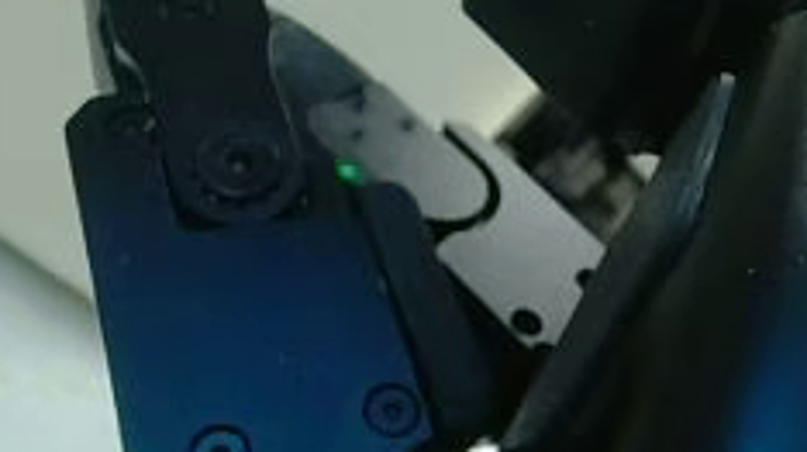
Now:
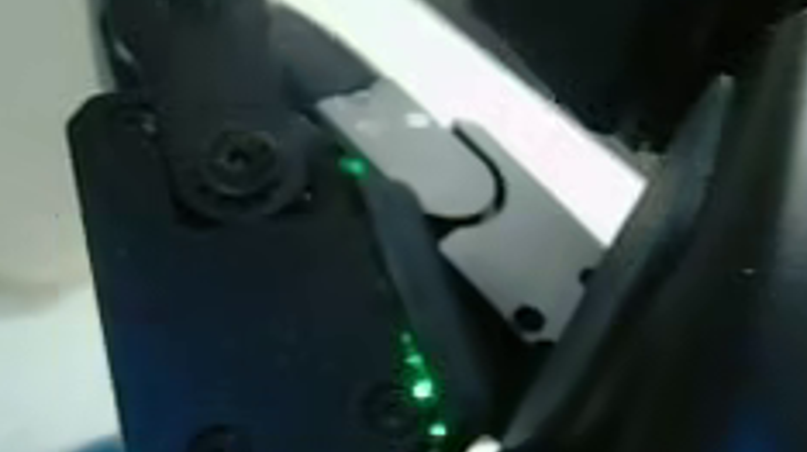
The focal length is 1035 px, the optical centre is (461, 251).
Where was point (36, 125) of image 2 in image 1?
hidden
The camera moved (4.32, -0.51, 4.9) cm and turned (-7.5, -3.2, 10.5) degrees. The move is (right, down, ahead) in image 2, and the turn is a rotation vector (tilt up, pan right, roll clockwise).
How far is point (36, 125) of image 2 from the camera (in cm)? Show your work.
In image 1: hidden, so can't triangulate
Estimated depth: about 25.8 cm
